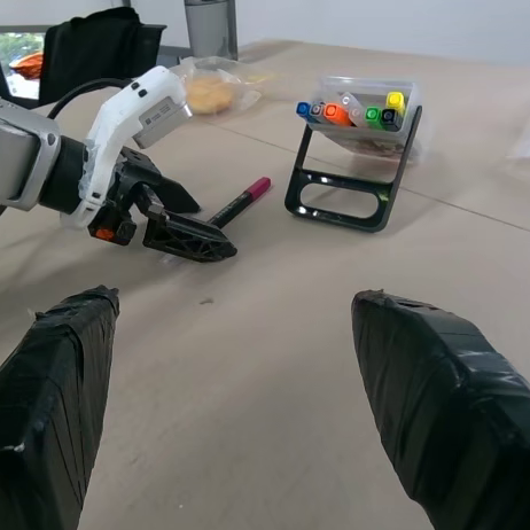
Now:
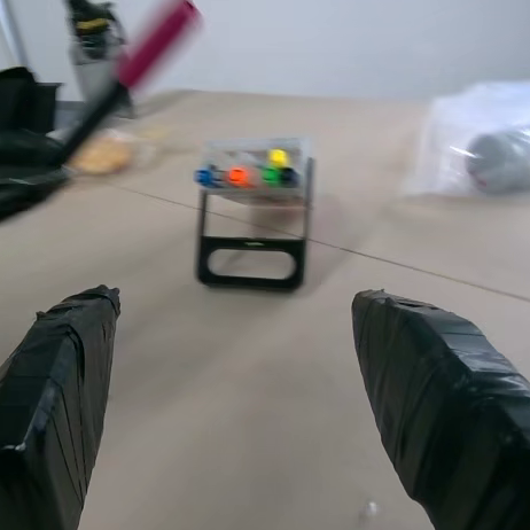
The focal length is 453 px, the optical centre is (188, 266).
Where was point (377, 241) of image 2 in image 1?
[477, 197]
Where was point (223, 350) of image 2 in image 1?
[309, 272]
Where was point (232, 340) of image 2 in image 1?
[319, 265]
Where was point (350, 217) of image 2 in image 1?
[451, 173]
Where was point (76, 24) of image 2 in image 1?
out of view
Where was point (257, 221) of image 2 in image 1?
[357, 170]
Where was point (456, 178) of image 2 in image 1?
out of view
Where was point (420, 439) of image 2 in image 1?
on the gripper
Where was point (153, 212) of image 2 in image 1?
[251, 151]
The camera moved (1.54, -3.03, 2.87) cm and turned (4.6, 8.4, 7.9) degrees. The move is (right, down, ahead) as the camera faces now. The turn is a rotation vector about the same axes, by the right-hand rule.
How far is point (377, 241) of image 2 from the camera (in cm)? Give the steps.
Match in image 1: (477, 197)
Lens distortion: small
Without the rotation = (477, 197) rotated by (-4.6, -8.4, -7.9) degrees = (380, 206)
Shift in y = 206 - 241 = -35 px
Pixels from centre = 206 - 266 = -60 px
Depth = (focal length * move down - pixels from centre * move ahead) / shift = (453 * (-3.03) - (-60) * 2.87) / (-35) = (-1372.59 - (-172.2)) / (-35) = -1200.39 / (-35) = 34.3 cm
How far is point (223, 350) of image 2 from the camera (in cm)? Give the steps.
Match in image 1: (309, 272)
Lens distortion: small
Without the rotation = (309, 272) rotated by (-4.6, -8.4, -7.9) degrees = (243, 296)
Shift in y = 296 - 350 = -54 px
Pixels from centre = 296 - 266 = 30 px
Depth = (focal length * move down - pixels from centre * move ahead) / shift = (453 * (-3.03) - 30 * 2.87) / (-54) = (-1372.59 - 86.1) / (-54) = -1458.69 / (-54) = 27.0 cm
